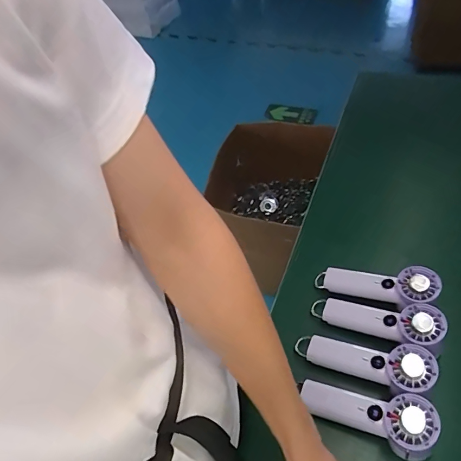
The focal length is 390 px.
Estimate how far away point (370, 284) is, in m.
0.60
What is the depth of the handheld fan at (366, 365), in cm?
54.4
